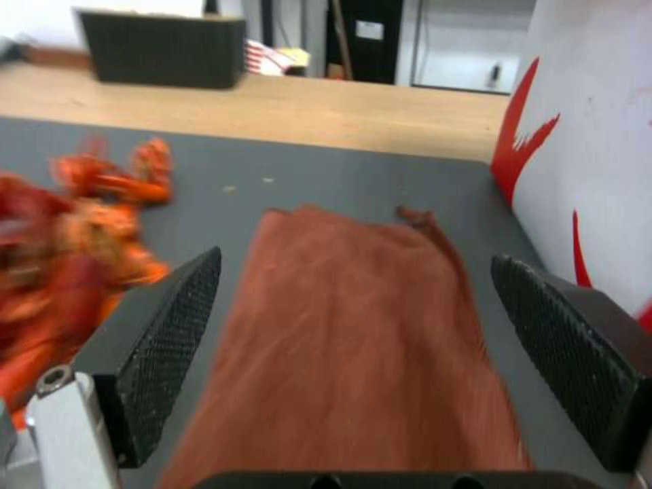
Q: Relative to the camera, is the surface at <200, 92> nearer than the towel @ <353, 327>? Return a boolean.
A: False
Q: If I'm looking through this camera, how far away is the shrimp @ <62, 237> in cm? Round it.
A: Approx. 20 cm.
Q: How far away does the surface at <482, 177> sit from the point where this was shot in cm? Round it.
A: Approx. 34 cm.
